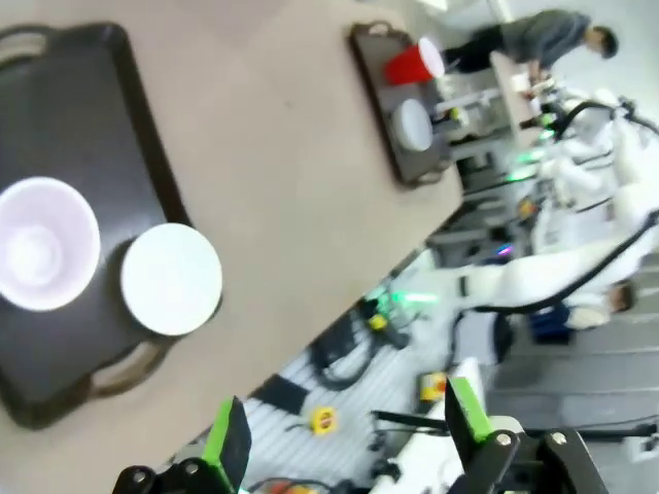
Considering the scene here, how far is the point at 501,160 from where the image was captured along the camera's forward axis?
6.958 feet

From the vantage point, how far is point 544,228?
2424 millimetres

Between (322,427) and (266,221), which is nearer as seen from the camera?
(266,221)

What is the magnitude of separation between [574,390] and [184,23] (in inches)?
154.13

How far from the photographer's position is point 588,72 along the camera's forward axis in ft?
9.772

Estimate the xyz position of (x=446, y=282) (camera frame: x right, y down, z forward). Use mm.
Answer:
(313, 80, 965)

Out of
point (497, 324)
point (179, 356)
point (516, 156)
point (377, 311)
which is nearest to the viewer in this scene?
point (179, 356)

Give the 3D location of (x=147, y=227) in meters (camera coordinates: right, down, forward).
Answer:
(-0.204, -0.028, 0.386)

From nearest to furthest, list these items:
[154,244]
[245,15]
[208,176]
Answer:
[154,244] → [208,176] → [245,15]

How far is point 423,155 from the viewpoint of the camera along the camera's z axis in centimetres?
88.7

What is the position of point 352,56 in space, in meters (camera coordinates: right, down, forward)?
(0.049, -0.411, 0.707)

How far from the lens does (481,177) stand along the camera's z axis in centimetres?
225.8

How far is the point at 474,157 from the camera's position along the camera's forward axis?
7.484 ft

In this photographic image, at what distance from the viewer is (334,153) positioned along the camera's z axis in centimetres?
64.0

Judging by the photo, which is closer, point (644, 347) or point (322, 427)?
point (322, 427)

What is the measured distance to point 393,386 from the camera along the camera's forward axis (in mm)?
976

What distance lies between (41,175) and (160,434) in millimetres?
316

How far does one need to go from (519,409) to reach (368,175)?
344.9cm

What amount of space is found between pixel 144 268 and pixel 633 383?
3.896m

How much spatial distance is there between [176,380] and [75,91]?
1.162 feet

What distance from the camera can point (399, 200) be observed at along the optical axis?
2.582ft

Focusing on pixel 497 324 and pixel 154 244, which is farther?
pixel 497 324

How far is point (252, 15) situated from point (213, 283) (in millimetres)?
439
